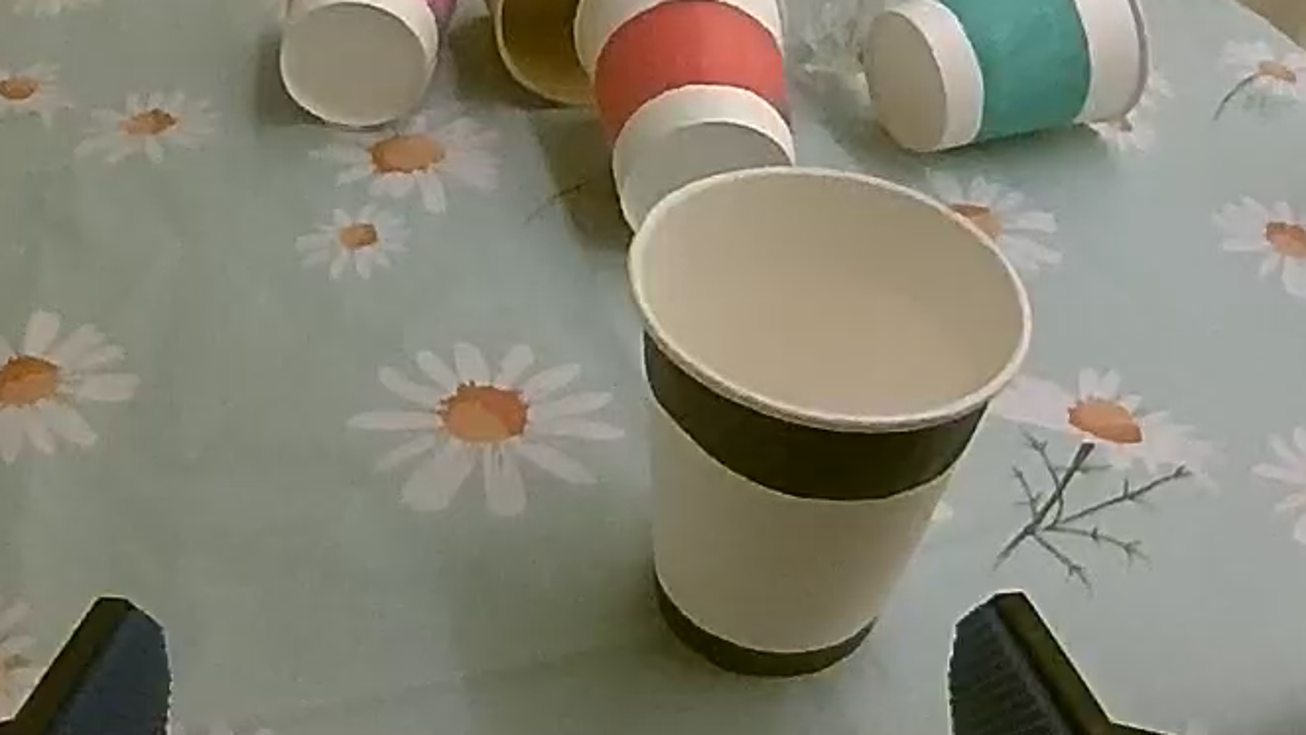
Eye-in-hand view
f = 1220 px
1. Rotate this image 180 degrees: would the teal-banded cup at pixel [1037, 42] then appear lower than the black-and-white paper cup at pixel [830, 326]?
Yes
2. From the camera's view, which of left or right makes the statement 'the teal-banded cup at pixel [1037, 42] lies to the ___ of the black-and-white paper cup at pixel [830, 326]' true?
Right
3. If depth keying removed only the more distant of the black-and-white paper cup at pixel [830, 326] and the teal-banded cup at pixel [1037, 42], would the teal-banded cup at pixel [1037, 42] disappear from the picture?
Yes
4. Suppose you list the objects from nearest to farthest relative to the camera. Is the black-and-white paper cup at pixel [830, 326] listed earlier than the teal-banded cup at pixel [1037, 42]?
Yes
